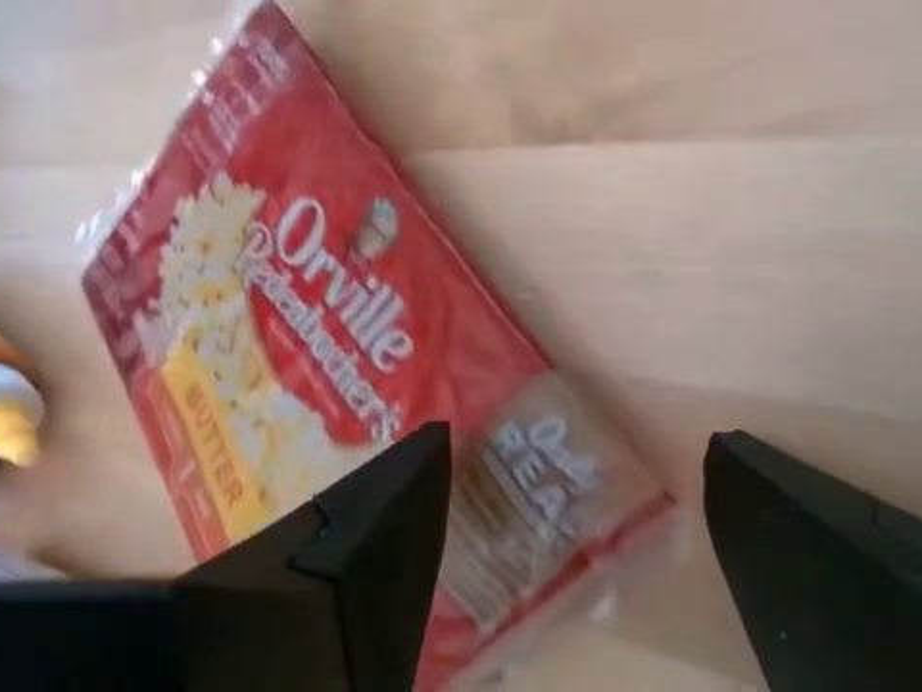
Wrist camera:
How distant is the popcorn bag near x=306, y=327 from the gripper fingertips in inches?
2.8 inches
